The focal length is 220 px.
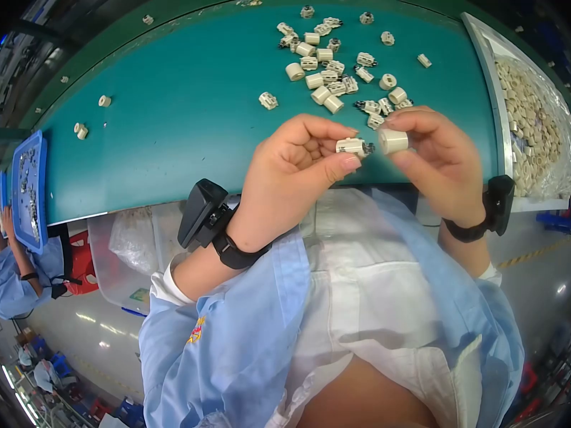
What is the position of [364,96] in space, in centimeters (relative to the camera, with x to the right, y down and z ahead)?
(10.7, -16.2, 25.4)

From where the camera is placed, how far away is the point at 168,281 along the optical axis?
0.260 meters

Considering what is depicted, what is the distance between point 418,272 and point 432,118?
0.128m

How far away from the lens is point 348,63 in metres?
0.241

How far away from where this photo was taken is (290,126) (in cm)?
15.1

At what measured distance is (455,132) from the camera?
0.381 ft

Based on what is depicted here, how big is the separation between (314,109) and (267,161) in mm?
149

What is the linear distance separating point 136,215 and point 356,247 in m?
1.021

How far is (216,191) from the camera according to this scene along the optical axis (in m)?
0.192

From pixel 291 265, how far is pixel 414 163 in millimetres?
129

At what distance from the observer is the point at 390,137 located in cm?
14.1

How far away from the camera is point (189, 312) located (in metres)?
0.210

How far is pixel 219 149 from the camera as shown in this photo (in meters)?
0.273

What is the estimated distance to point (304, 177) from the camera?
0.526 feet

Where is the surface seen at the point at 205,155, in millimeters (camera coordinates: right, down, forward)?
(-108, -81, 277)

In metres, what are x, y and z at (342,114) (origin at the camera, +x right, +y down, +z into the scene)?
(0.075, -0.133, 0.263)
